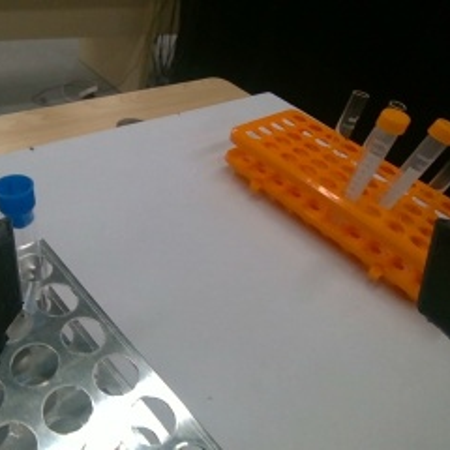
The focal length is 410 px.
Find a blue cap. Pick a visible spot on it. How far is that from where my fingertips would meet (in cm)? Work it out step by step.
Where the fingertips would meet: pixel (212, 232), depth ≈ 11.2 cm
Blue cap: pixel (14, 192), depth ≈ 16.5 cm
Ahead = object depth - fingertip depth = 16.5 - 11.2 = 5.3 cm
Right of the fingertips ≈ -7.5 cm
Down from the fingertips ≈ -1.5 cm
Straight-line distance = √(ahead² + right² + down²) = √(5.3² + (-7.5)² + (-1.5)²) = 9.3 cm
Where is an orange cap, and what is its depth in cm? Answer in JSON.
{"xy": [445, 132], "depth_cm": 30.7}
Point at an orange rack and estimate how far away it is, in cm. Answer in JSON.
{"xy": [293, 158], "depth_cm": 39.7}
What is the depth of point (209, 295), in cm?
30.7
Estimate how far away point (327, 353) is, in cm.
29.1
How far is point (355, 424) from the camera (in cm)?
25.5
